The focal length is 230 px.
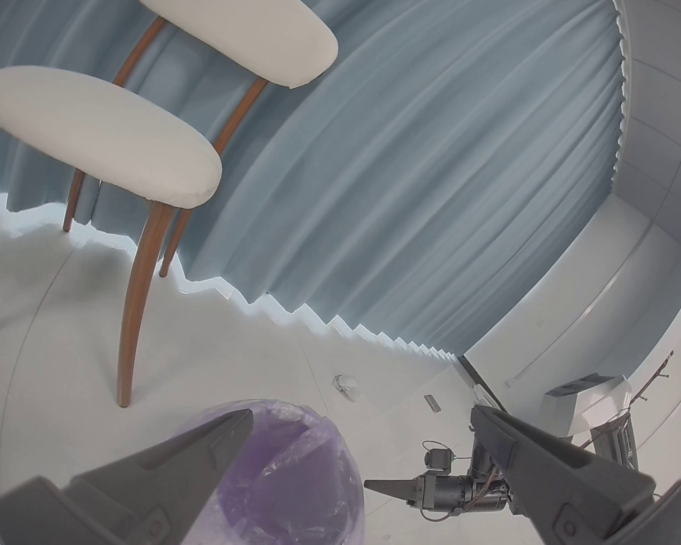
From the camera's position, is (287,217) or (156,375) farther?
(287,217)

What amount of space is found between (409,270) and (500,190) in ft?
1.99

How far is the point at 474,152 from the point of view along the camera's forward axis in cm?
79.0

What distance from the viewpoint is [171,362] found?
464 mm

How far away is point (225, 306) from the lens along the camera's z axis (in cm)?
74.8

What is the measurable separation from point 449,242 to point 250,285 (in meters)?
0.91

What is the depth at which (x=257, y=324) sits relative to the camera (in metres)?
0.79

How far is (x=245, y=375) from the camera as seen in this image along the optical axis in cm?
58.9

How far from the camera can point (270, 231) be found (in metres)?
0.73

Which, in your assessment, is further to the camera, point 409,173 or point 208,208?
point 409,173

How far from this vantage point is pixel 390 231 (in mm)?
922

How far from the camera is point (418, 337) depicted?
5.361ft

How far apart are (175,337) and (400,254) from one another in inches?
36.61

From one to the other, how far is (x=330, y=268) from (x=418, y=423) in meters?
0.82

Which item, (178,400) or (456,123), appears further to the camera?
(456,123)

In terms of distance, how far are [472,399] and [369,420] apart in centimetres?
155.3

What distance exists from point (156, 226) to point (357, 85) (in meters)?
0.64

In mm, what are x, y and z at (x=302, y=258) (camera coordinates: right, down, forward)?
(-142, -52, 867)

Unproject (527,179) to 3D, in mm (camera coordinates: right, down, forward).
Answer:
(969, -520, 983)

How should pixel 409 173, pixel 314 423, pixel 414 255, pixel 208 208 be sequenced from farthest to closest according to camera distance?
pixel 414 255
pixel 409 173
pixel 208 208
pixel 314 423

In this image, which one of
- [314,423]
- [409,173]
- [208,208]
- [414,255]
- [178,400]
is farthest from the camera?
[414,255]

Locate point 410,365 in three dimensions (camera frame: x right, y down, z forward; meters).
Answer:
(0.455, 0.603, 1.419)

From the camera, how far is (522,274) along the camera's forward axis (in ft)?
5.63
